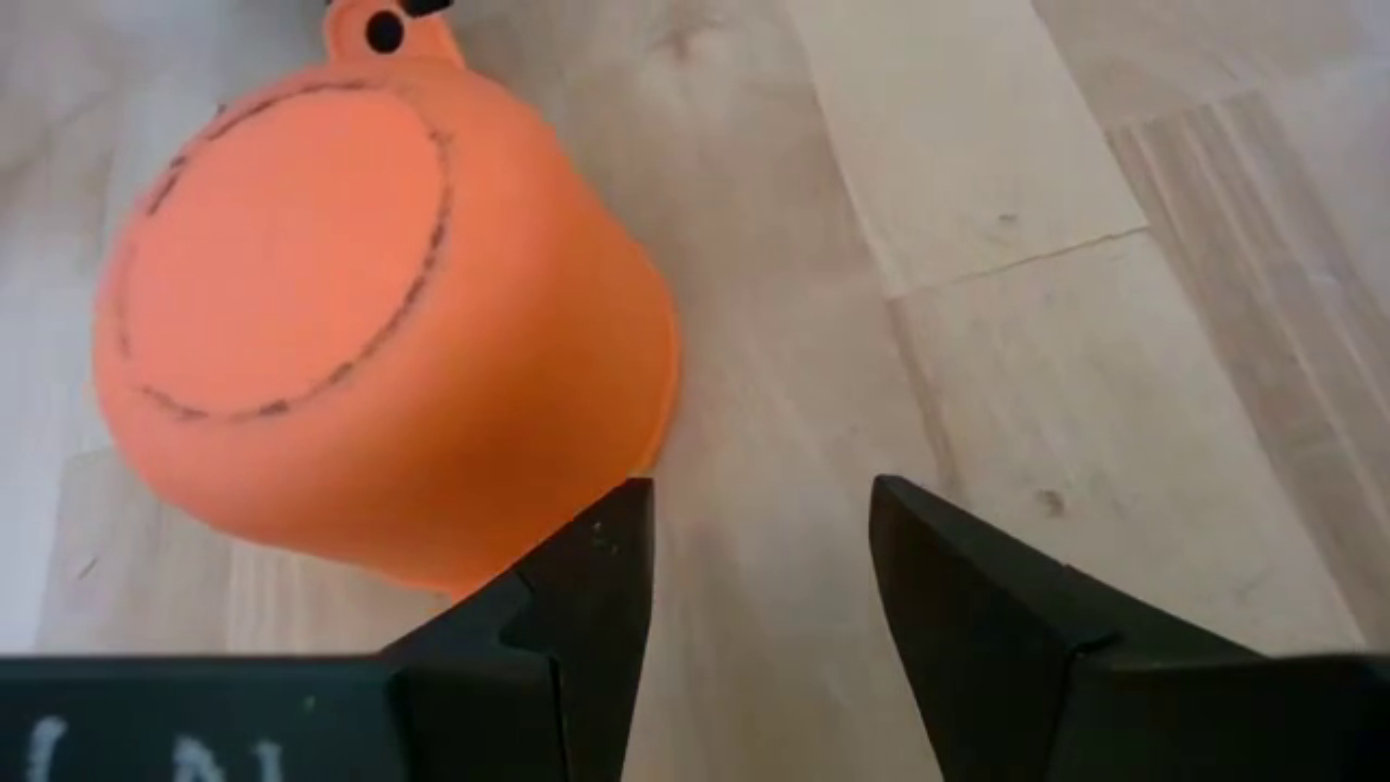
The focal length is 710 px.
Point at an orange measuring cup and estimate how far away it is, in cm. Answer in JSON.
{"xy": [383, 350], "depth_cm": 8.2}
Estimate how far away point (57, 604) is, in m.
0.15
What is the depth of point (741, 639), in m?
0.11
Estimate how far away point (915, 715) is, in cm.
10.5
